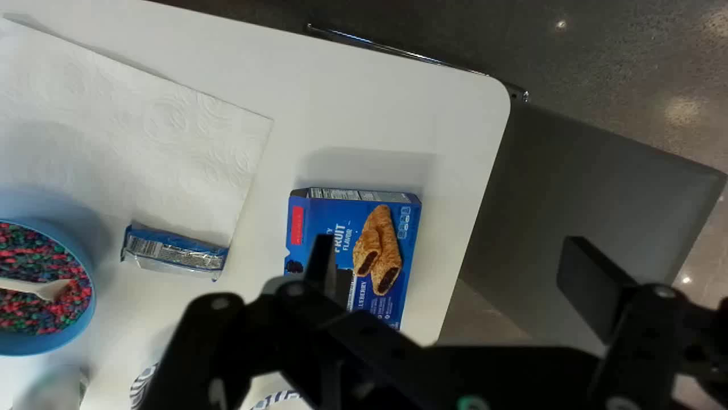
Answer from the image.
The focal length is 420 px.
Operator: ok so the plain paper @ (170, 131) and the point at (638, 333), which one is further away from the camera in this shot
1. the plain paper @ (170, 131) 2. the point at (638, 333)
Robot: 1
Operator: Say the depth of the blue box @ (352, 245).
1. 4876 millimetres 2. 535 millimetres 3. 2335 millimetres 4. 1118 millimetres
Robot: 2
Operator: As seen in the photo, which lies farther from the camera: the wrapped bar @ (173, 251) or the point at (94, 45)?
1. the wrapped bar @ (173, 251) 2. the point at (94, 45)
Robot: 1
